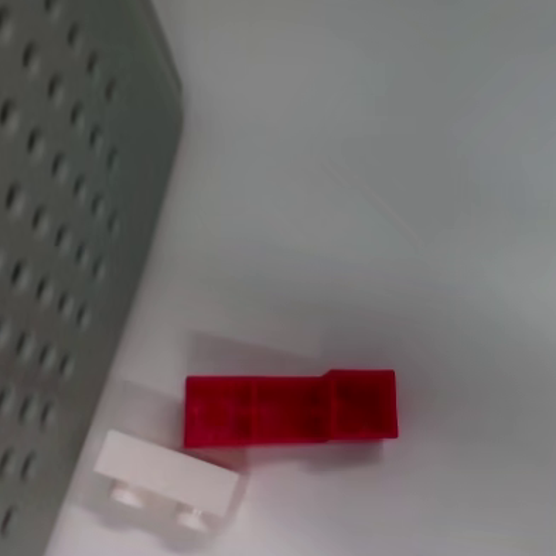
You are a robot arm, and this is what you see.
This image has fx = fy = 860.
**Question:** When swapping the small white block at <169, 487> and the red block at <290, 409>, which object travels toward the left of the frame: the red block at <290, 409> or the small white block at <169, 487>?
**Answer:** the red block

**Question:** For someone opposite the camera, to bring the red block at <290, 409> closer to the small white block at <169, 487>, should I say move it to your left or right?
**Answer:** right

